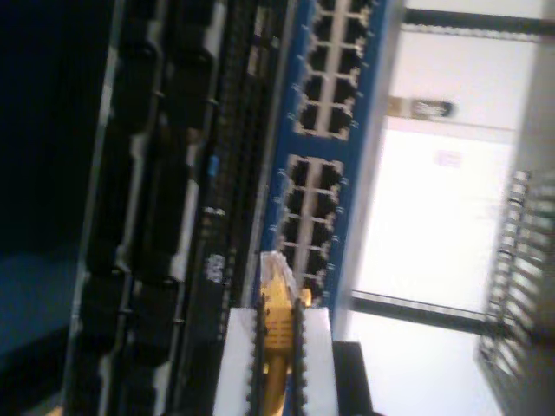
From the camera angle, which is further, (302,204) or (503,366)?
(503,366)

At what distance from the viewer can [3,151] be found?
31.7 cm

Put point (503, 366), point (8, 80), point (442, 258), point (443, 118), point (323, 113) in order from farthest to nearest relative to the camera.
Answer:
point (443, 118), point (442, 258), point (503, 366), point (8, 80), point (323, 113)

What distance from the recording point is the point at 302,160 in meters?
0.250

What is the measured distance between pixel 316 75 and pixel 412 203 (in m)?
2.122

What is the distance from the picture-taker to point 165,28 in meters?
0.254

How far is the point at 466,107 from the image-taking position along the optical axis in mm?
2506

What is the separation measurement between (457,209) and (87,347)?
218.5cm

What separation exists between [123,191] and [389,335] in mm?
2052

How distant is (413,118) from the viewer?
2557 millimetres

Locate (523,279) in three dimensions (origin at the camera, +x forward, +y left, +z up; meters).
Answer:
(0.486, -0.219, -0.067)

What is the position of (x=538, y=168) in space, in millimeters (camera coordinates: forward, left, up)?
(503, -241, 36)

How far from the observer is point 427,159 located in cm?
245.9

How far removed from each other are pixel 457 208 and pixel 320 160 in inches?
85.01

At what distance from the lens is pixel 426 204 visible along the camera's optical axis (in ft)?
7.527

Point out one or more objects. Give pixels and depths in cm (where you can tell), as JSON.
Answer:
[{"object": "blue network switch", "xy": [316, 185], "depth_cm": 25.0}, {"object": "yellow-orange cable", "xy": [276, 334]}]

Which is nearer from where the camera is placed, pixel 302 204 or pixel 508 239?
pixel 302 204

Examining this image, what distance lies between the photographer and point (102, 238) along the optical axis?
25.9cm
